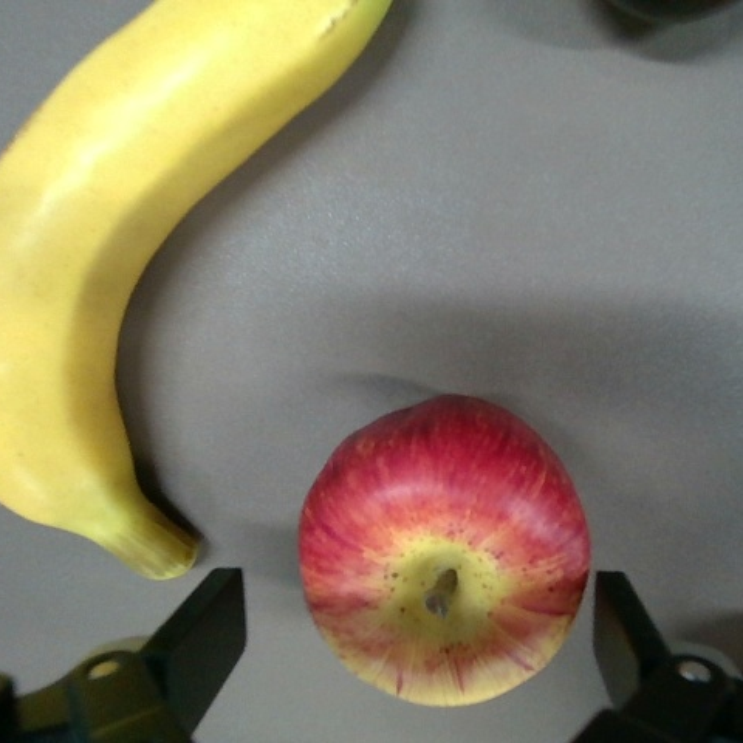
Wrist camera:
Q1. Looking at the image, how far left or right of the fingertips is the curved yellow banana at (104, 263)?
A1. 8.1 cm left.

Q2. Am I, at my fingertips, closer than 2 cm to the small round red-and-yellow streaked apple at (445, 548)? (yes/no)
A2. No.

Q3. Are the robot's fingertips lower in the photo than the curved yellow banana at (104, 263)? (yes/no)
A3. Yes.

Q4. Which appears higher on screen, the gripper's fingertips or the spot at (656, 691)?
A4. The gripper's fingertips.

